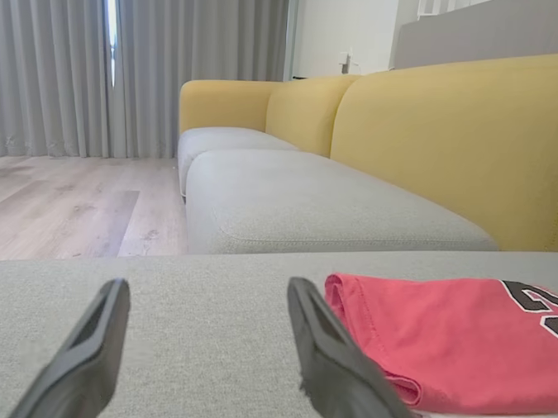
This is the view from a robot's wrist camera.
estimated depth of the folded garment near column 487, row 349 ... 28.2 cm
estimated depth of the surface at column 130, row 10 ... 328.0 cm
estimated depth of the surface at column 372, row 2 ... 215.9 cm
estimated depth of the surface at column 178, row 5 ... 336.2 cm
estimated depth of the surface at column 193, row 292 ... 37.3 cm
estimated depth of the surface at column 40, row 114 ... 327.9 cm
